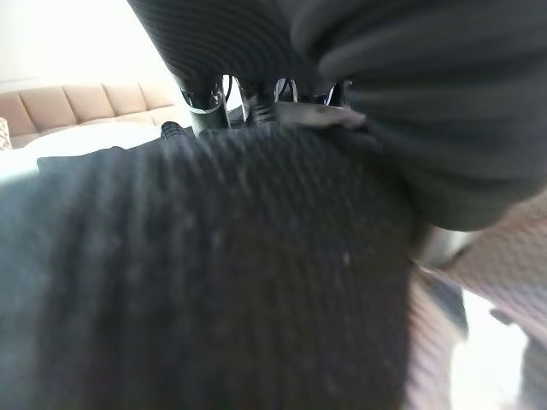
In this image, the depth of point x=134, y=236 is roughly 65 millimetres.
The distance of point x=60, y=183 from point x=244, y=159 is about 47 millimetres.
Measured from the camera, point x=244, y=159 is 76 millimetres away.
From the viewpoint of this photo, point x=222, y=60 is 74 millimetres away.
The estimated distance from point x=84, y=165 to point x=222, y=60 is 47 millimetres.
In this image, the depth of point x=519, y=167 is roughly 62 millimetres.
